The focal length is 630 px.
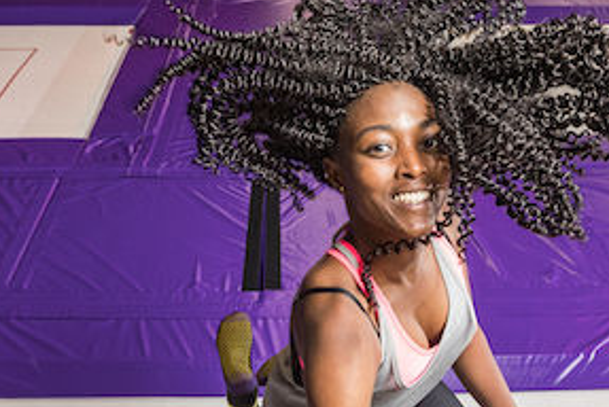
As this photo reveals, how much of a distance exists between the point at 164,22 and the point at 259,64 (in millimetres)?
2793

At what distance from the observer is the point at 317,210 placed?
2.39m

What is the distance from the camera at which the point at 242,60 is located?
1102mm

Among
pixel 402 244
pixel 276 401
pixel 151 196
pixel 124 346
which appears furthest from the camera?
pixel 151 196

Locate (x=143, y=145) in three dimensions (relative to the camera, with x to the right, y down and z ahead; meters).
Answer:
(-0.67, -0.24, 2.67)

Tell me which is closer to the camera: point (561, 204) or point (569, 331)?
point (561, 204)

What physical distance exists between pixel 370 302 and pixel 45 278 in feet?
4.74

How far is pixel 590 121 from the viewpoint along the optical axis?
1.14 m

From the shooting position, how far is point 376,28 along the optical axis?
3.71 feet

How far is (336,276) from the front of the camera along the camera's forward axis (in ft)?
3.19

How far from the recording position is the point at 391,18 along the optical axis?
117 cm

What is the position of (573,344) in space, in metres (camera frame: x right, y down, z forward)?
(0.82, 0.43, 1.91)

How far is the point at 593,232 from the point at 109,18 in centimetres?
297

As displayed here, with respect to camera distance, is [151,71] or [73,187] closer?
[73,187]

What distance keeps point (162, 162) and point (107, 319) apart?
827 mm

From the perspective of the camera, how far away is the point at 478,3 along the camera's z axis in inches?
45.6

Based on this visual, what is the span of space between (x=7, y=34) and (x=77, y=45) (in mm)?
476

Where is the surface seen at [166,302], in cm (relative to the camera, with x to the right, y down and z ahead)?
(-43, 31, 199)

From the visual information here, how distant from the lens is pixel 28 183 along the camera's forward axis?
249 cm

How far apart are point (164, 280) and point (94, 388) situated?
1.28ft

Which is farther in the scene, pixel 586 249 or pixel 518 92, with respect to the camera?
pixel 586 249

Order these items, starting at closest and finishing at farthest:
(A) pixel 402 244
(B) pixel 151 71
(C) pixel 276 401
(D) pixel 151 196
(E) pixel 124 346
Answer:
1. (A) pixel 402 244
2. (C) pixel 276 401
3. (E) pixel 124 346
4. (D) pixel 151 196
5. (B) pixel 151 71

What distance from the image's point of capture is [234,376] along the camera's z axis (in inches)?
54.3
